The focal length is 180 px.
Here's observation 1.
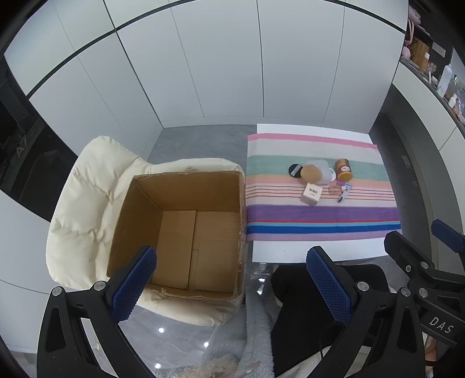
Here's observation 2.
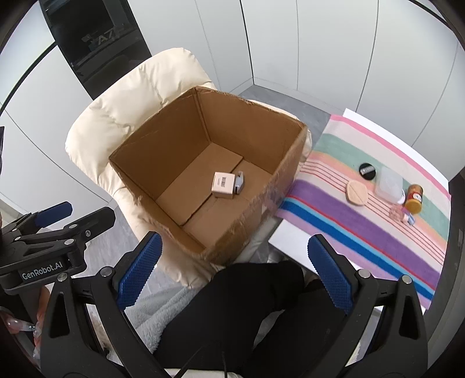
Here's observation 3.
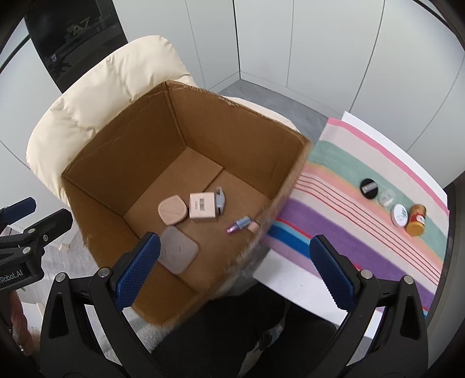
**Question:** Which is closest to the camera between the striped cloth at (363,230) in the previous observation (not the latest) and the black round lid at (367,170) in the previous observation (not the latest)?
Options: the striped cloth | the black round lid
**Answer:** the striped cloth

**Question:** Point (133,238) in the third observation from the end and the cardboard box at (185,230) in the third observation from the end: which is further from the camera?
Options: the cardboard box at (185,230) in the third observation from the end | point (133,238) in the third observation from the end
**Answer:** the cardboard box at (185,230) in the third observation from the end

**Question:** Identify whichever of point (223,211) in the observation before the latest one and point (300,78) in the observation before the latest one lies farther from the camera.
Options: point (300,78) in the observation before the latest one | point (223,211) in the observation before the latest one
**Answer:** point (300,78) in the observation before the latest one

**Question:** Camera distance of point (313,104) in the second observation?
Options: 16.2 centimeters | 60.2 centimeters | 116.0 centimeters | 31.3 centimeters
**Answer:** 116.0 centimeters

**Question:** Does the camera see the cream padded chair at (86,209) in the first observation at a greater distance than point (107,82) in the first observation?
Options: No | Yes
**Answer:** No

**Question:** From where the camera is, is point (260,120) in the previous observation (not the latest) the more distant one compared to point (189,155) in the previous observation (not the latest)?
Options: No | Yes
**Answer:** No

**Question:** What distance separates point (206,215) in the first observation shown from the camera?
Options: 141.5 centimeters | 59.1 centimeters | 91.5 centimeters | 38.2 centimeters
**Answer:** 59.1 centimeters

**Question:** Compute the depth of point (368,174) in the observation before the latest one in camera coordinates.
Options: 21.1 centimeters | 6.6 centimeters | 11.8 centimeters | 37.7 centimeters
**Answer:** 37.7 centimeters

